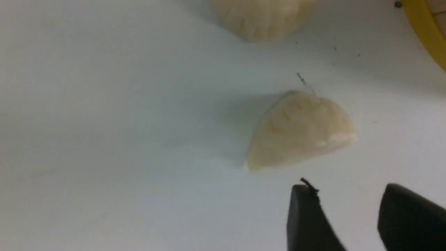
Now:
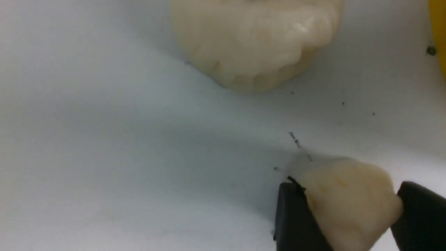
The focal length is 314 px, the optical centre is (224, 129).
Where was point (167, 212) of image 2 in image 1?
[212, 145]
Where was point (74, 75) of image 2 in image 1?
[145, 54]
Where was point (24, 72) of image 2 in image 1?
[114, 55]
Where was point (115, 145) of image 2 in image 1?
[174, 99]
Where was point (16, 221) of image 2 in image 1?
[112, 157]
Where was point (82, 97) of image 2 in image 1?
[151, 68]
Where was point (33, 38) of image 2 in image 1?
[118, 32]
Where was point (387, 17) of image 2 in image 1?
out of view
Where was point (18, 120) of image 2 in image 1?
[112, 87]
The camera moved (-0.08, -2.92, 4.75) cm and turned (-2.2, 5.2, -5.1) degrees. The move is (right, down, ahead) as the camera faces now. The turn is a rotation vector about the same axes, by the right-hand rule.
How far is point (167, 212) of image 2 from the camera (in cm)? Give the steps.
Match in image 1: (212, 145)
Lens distortion: small
Corrected for the turn = (212, 145) rotated by (2.2, -5.2, 5.1) degrees = (182, 131)
Shift in y = 131 - 212 = -81 px
Pixels from centre = 131 - 129 = 2 px
Depth = (focal length · move down - pixels from centre · move ahead) / shift = (314 · (-2.92) - 2 · 4.75) / (-81) = (-916.88 - 9.5) / (-81) = -926.38 / (-81) = 11.4 cm
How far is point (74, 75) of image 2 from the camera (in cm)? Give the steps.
Match in image 1: (145, 54)
Lens distortion: small
Corrected for the turn = (145, 54) rotated by (2.2, -5.2, 5.1) degrees = (121, 31)
Shift in x = 121 - 74 = 47 px
Pixels from centre = 121 - 224 = -103 px
Depth = (focal length · move right - pixels from centre · move ahead) / shift = (314 · (-0.08) - (-103) · 4.75) / 47 = (-25.12 - (-489.25)) / 47 = 464.13 / 47 = 9.9 cm
